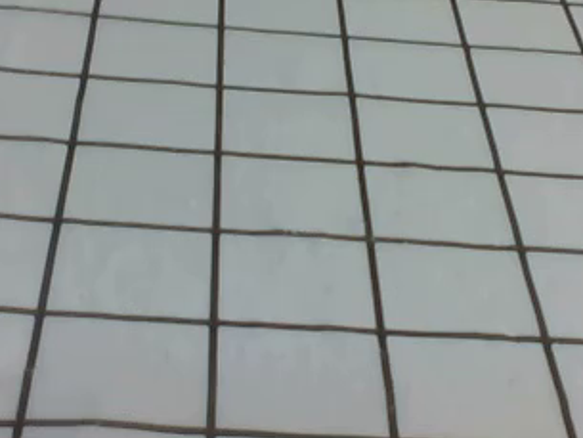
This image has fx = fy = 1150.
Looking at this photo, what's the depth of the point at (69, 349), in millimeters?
Maybe 336mm.
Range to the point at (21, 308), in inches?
Around 13.6in.
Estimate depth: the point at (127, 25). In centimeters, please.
Looks like 45.6cm.
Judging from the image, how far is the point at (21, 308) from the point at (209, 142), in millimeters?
I'd say 100mm.
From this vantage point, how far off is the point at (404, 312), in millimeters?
364mm, roughly.
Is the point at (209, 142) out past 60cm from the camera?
no
